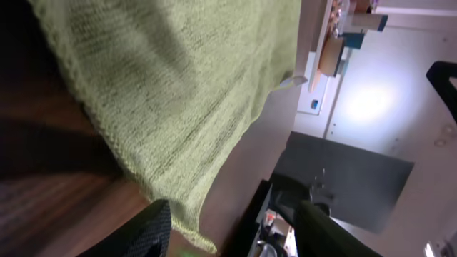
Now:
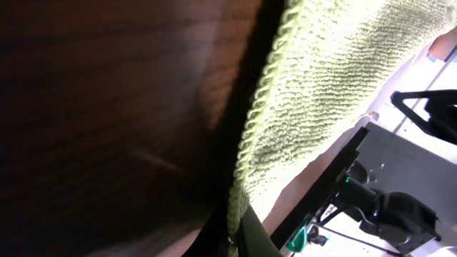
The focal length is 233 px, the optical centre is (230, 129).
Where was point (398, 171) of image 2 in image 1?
[337, 172]
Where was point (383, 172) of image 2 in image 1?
[326, 176]
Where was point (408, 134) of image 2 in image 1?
[334, 136]
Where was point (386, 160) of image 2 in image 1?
[325, 165]
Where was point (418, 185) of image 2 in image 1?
[356, 180]
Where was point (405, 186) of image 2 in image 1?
[346, 184]
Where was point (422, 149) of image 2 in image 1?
[349, 147]
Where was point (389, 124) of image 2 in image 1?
[317, 131]
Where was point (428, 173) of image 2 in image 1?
[360, 166]
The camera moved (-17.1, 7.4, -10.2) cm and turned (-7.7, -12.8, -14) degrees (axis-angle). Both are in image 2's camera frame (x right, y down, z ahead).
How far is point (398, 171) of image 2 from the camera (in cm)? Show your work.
Same point in image 1: (337, 172)
Lens distortion: small
Without the rotation = (337, 172) rotated by (7.7, 12.8, 14) degrees = (392, 178)
Disparity in y = 178 - 171 = 7 px, too small to triangulate
Estimated depth: about 311.8 cm
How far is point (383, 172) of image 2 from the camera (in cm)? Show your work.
Same point in image 1: (326, 176)
Lens distortion: small
Without the rotation = (326, 176) rotated by (7.7, 12.8, 14) degrees = (378, 178)
Disparity in y = 178 - 172 = 6 px, too small to triangulate
Estimated depth: about 318.9 cm
